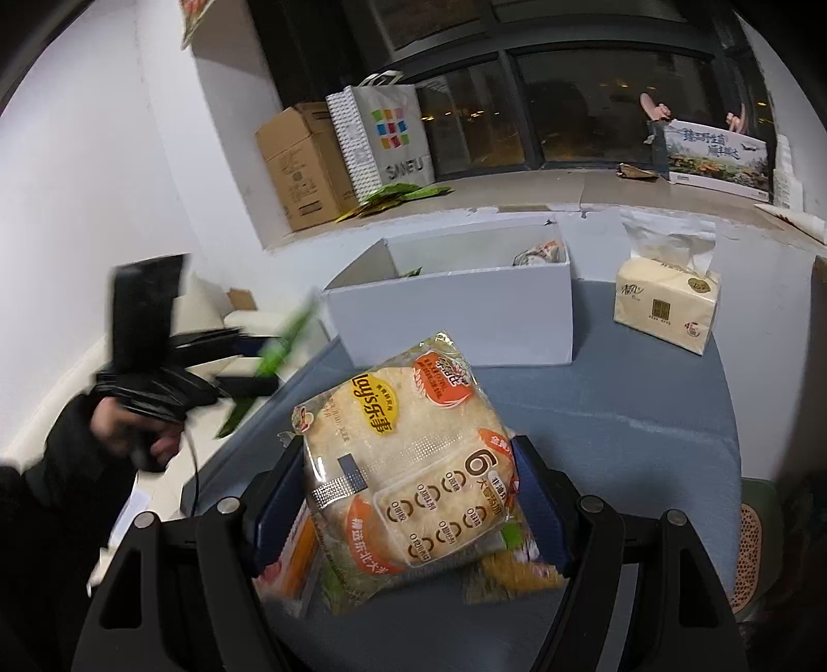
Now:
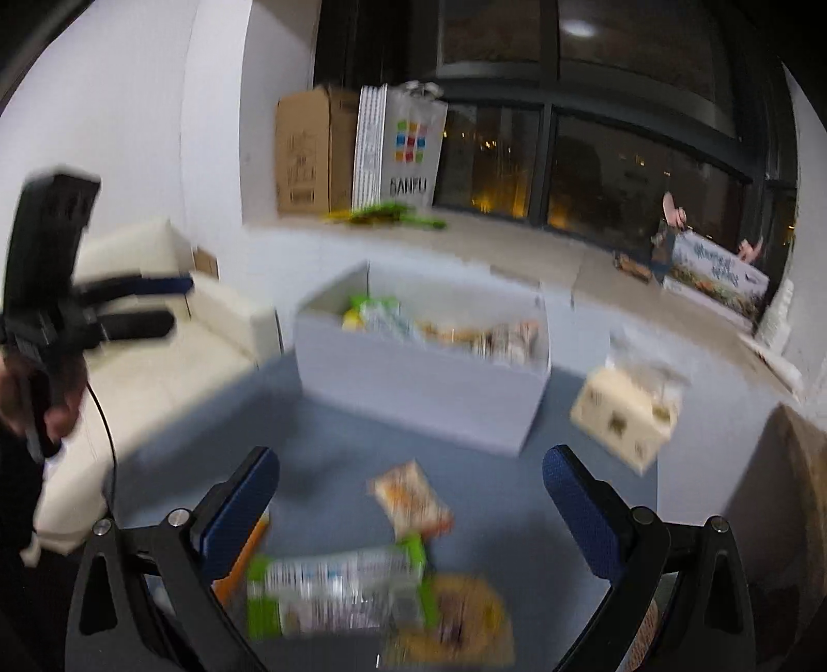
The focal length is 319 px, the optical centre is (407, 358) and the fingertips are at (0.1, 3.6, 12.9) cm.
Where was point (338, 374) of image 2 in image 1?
[380, 333]
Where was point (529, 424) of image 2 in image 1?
[572, 327]
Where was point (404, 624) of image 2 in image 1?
[486, 550]
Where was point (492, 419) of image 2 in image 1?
[535, 334]
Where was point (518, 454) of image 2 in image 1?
[571, 361]
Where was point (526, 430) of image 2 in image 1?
[570, 333]
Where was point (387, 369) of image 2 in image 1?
[421, 312]
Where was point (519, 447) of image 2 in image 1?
[570, 354]
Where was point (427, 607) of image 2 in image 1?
[506, 525]
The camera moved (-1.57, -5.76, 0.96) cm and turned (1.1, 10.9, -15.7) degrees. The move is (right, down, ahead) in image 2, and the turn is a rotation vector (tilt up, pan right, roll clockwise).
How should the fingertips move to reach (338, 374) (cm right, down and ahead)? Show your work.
In image 1: (380, 333)
Lens distortion: small
Corrected for the turn = (380, 333) rotated by (-1.1, -10.9, 15.7) degrees = (325, 323)
Disparity in y = 323 - 374 = -51 px
Pixels from centre = 323 - 358 = -35 px
Depth = (focal length × move down - pixels from centre × move ahead) / disparity = (319 × (-5.76) - (-35) × 0.96) / (-51) = (-1837.44 - (-33.6)) / (-51) = -1803.84 / (-51) = 35.4 cm
Right of the camera ≈ -7.8 cm
Down from the camera ≈ 1.9 cm
Offset = (right, down, depth) - fingertips = (-7.8, 1.9, 35.4) - (0.1, 3.6, 12.9) = (-7.9, -1.7, 22.5) cm
Would the fingertips close on that exact spot? no
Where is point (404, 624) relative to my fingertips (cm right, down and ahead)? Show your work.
In image 1: (486, 550)
Lens distortion: too large to triangulate
Depth ≈ 16.7 cm
Right of the camera ≈ -0.2 cm
Down from the camera ≈ 18.9 cm
Offset = (right, down, depth) - fingertips = (-0.2, 18.9, 16.7) - (0.1, 3.6, 12.9) = (-0.3, 15.3, 3.8) cm
Would the fingertips close on that exact spot? no
